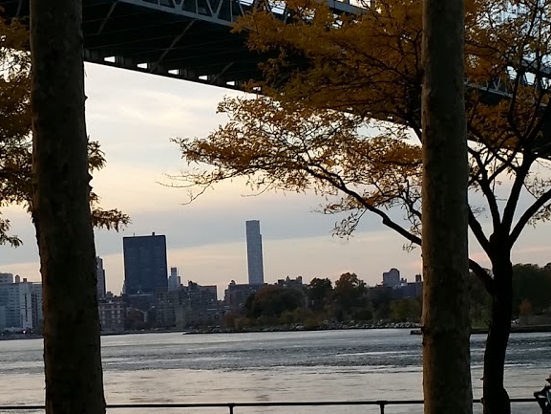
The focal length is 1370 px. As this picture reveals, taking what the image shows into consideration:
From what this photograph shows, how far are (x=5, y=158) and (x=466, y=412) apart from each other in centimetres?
1374

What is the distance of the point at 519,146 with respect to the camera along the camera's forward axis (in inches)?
748

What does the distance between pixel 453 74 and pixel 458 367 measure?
2167 millimetres

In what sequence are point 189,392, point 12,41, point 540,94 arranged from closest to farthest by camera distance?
1. point 540,94
2. point 12,41
3. point 189,392

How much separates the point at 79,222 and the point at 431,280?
3.05 meters

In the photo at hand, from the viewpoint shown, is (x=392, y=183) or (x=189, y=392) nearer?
(x=392, y=183)

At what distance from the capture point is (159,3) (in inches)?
2527

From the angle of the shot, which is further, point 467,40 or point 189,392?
point 189,392

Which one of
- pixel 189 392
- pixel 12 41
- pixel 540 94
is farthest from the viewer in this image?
pixel 189 392

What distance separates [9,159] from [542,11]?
885 centimetres

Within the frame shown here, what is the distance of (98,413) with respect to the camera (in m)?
8.39

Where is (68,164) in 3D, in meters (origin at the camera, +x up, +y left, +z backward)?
(0.26, 1.28, -8.42)

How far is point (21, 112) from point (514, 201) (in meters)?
8.44

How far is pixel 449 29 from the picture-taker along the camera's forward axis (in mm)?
10340

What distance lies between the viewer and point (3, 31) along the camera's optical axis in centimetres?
2298

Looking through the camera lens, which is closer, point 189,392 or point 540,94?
point 540,94

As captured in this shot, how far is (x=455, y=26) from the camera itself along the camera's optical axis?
407 inches

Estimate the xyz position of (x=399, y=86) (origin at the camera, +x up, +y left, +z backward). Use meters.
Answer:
(1.70, -1.75, -19.68)

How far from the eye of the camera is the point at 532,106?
67.2 ft

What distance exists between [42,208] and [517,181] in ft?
38.1

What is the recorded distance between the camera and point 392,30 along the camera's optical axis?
62.6 ft

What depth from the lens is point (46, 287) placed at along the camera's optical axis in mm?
8438

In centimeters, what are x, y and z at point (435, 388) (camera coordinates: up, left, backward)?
(-134, -118, -1020)
